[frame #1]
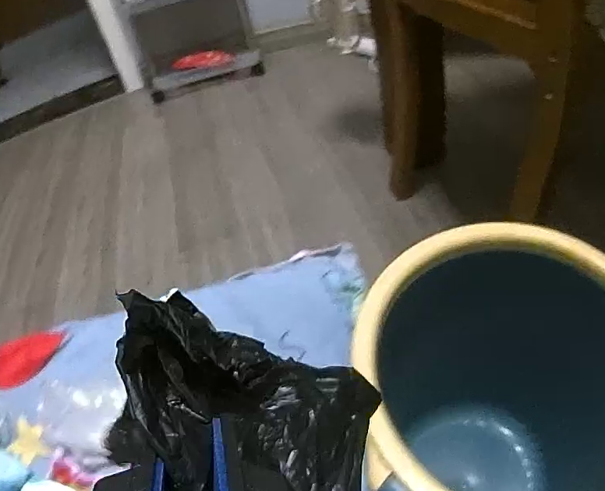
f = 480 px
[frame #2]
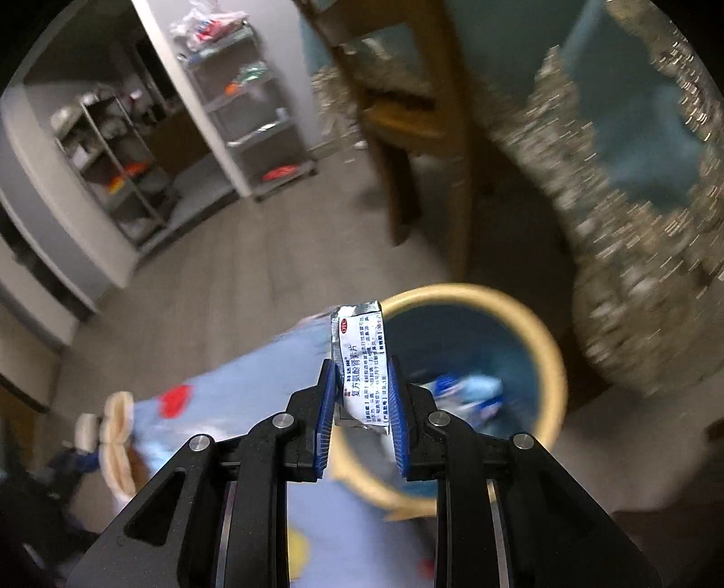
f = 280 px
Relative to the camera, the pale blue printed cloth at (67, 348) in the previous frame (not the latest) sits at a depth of 14.8 inches.
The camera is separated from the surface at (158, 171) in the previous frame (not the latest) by 41.1 inches.
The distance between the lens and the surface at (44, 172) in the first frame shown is 45.9 inches.
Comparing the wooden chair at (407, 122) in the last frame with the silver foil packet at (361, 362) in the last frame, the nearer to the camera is the silver foil packet.
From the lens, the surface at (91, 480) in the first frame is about 10.4 inches away.
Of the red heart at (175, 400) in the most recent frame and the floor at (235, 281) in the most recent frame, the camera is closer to the red heart.
